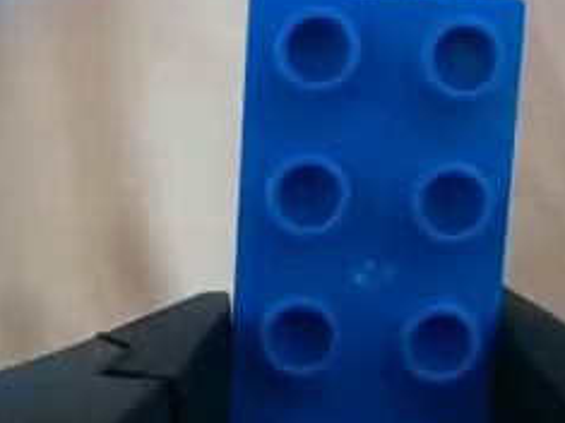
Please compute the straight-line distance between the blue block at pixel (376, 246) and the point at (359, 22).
0.026 meters
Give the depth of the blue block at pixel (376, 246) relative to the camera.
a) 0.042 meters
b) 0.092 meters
b
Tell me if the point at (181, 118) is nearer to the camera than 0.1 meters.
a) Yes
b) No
b
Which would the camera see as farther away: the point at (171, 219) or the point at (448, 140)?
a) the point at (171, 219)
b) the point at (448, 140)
a
